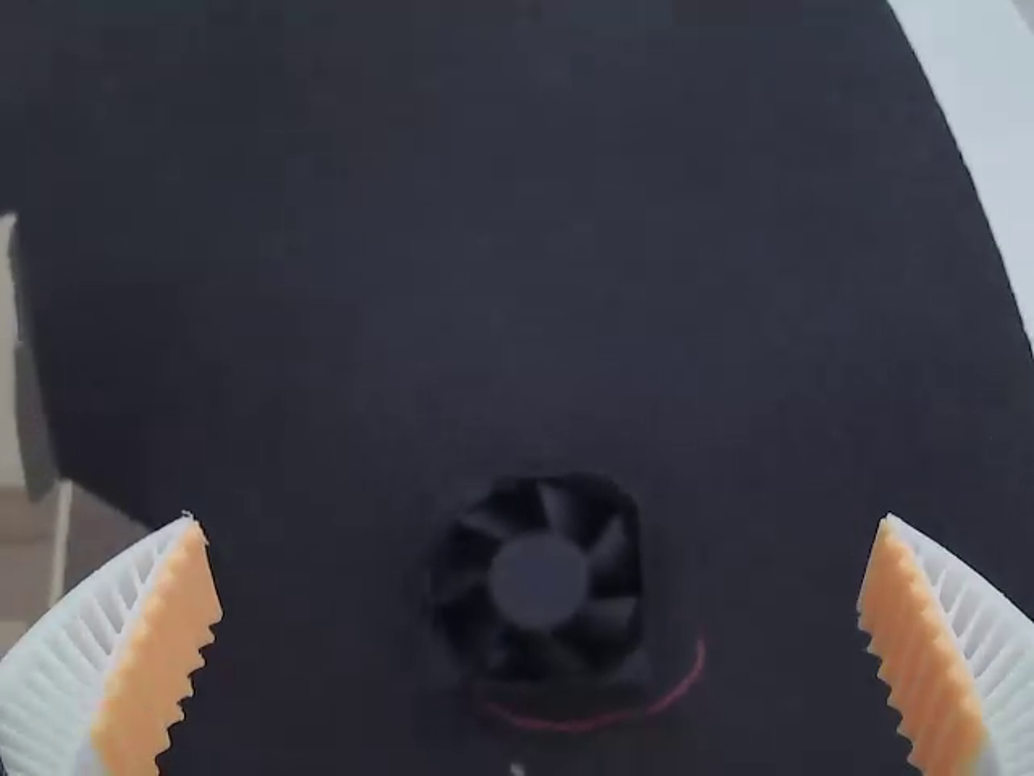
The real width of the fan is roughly 3.6in.
